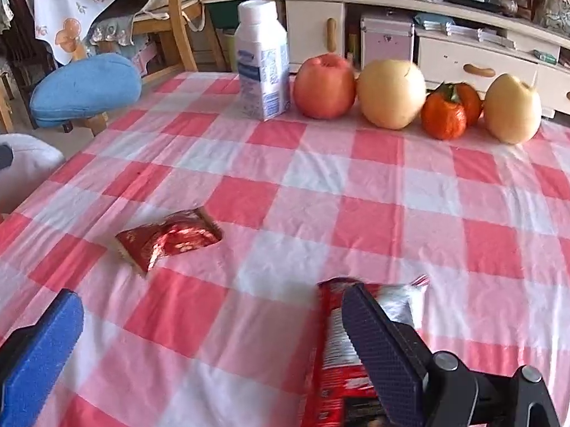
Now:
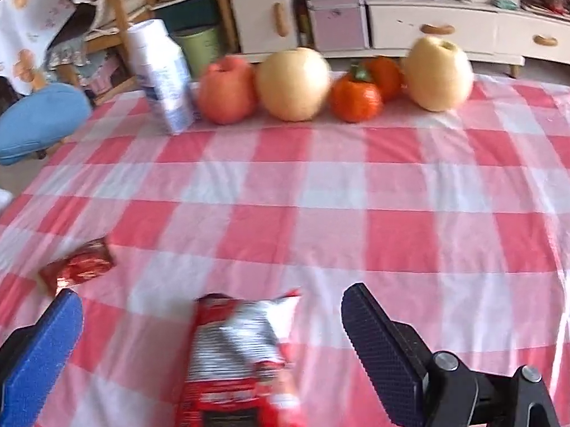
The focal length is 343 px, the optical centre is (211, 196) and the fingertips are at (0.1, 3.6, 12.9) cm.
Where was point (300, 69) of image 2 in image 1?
[404, 79]
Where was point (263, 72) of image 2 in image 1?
[367, 75]
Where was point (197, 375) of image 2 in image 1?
[339, 360]
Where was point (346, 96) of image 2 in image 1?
[439, 113]
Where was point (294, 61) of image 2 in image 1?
[399, 71]
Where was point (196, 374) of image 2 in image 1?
[338, 359]
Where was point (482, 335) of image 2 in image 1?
[557, 337]
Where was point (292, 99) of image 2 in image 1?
[393, 106]
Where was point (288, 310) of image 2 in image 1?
[420, 298]
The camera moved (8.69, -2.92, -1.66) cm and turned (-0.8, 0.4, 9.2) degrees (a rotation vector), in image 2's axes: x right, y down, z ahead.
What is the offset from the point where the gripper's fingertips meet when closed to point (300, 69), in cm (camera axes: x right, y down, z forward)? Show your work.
Same point in image 1: (404, 79)
Lens distortion: too large to triangulate
Depth by eye: about 31.1 cm
Right of the camera: about 8.7 cm
Down from the camera: about -12.4 cm
Offset = (right, down, depth) - fingertips = (8.7, -12.4, 31.1) - (0.1, 3.6, 12.9) = (8.6, -16.0, 18.2) cm
Would the fingertips close on that exact spot? no
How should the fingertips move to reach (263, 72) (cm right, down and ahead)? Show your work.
Same point in image 1: (367, 75)
Lens distortion: too large to triangulate
Depth by eye: about 33.4 cm
Right of the camera: about 5.4 cm
Down from the camera: about -12.8 cm
Offset = (right, down, depth) - fingertips = (5.4, -12.8, 33.4) - (0.1, 3.6, 12.9) = (5.3, -16.4, 20.5) cm
Would the fingertips close on that exact spot? no
